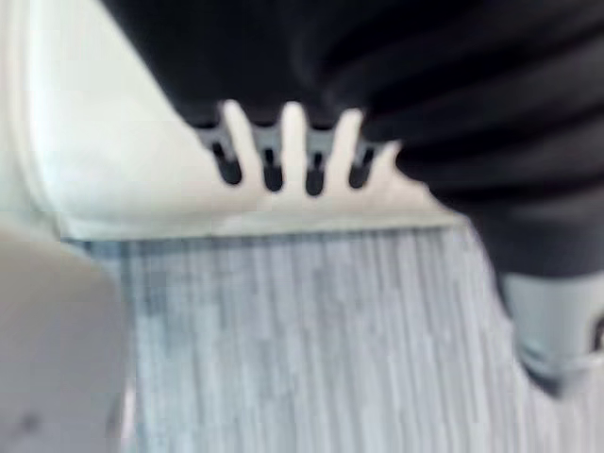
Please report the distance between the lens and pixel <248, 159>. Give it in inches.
12.5
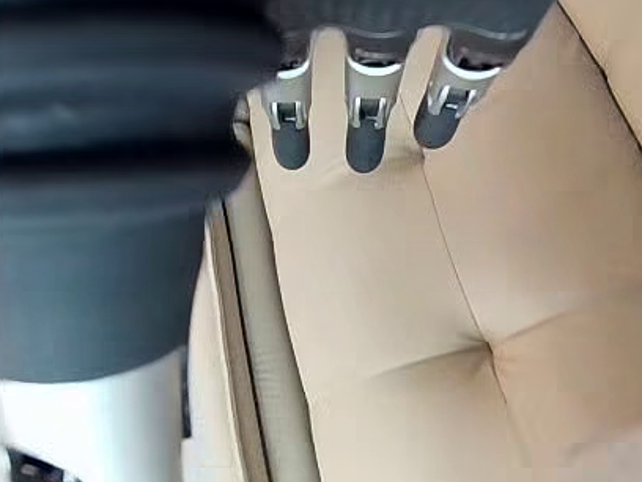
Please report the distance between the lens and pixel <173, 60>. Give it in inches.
2.0
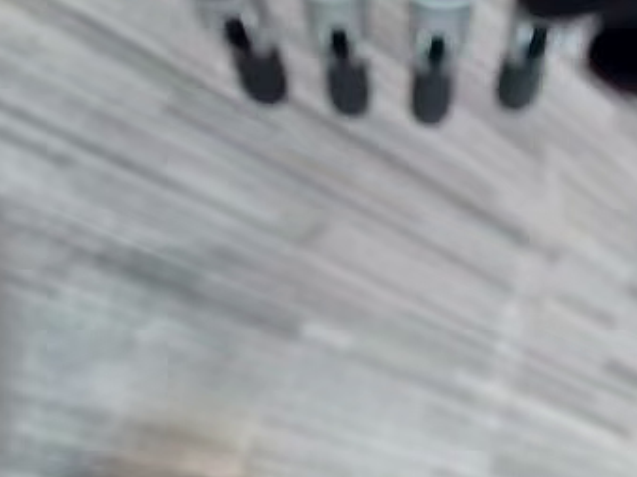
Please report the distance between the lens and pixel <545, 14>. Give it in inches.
2.8
